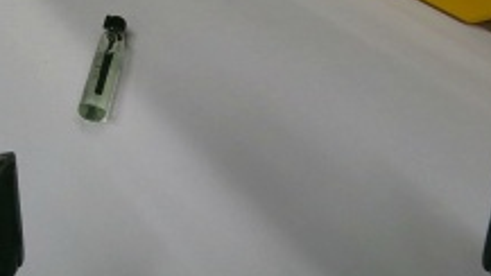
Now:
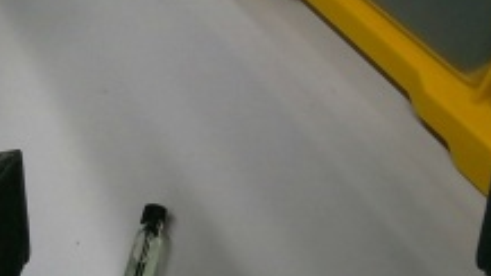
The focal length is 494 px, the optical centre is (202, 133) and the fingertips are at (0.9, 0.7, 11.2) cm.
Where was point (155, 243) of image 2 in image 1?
[118, 45]
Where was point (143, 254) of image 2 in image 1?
[109, 48]
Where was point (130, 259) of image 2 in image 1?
[96, 54]
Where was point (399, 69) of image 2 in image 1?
out of view
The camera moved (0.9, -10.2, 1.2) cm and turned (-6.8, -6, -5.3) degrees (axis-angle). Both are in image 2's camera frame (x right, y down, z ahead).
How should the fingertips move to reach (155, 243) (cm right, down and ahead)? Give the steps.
In image 1: (118, 45)
Lens distortion: small
Corrected for the turn = (118, 45) rotated by (6.8, 6, 5.3) degrees = (180, -21)
Disparity in y = -21 - 243 = -264 px
Pixels from centre = -21 - 133 = -154 px
Depth = (focal length × move down - pixels from centre × move ahead) / disparity = (494 × (-10.2) - (-154) × 1.2) / (-264) = (-5038.8 - (-184.8)) / (-264) = -4854 / (-264) = 18.4 cm
Right of the camera = (x - centre x) × depth / focal length = (155 - 202) × 18.4 / 494 = -1.8 cm
Down from the camera = (y - centre y) × depth / focal length = (243 - 133) × 18.4 / 494 = 4.1 cm
Offset = (right, down, depth) - fingertips = (-1.8, 4.1, 18.4) - (0.9, 0.7, 11.2) = (-2.7, 3.4, 7.2) cm
Between the fingers? no
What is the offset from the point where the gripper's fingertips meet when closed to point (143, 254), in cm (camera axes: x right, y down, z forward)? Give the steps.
In image 1: (109, 48)
Lens distortion: small
Corrected for the turn = (109, 48) rotated by (6.8, 6, 5.3) degrees = (171, -18)
Disparity in y = -18 - 254 = -272 px
Pixels from centre = -18 - 133 = -151 px
Depth = (focal length × move down - pixels from centre × move ahead) / disparity = (494 × (-10.2) - (-151) × 1.2) / (-272) = (-5038.8 - (-181.2)) / (-272) = -4857.6 / (-272) = 17.9 cm
Right of the camera = (x - centre x) × depth / focal length = (143 - 202) × 17.9 / 494 = -2.1 cm
Down from the camera = (y - centre y) × depth / focal length = (254 - 133) × 17.9 / 494 = 4.4 cm
Offset = (right, down, depth) - fingertips = (-2.1, 4.4, 17.9) - (0.9, 0.7, 11.2) = (-3.0, 3.7, 6.7) cm
Between the fingers? no
